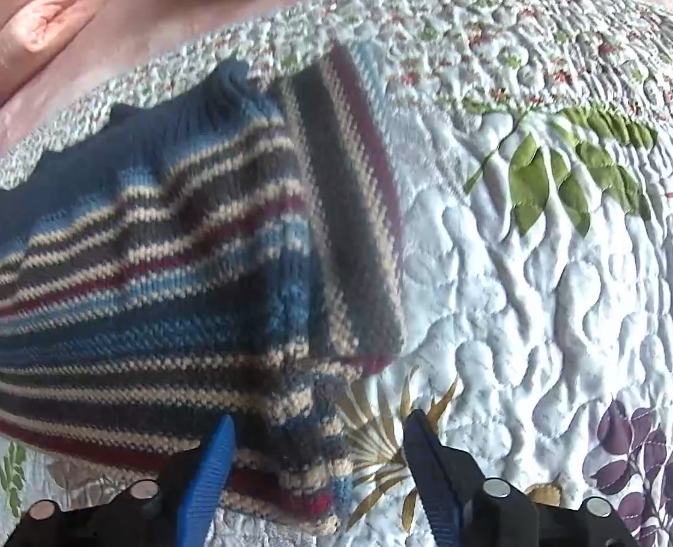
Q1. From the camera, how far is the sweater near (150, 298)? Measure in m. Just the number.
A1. 0.172

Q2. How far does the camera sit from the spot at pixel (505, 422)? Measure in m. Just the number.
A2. 0.134

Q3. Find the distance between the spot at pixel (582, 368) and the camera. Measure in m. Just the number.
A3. 0.131

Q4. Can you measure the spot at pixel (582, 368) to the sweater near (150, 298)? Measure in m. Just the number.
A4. 0.209

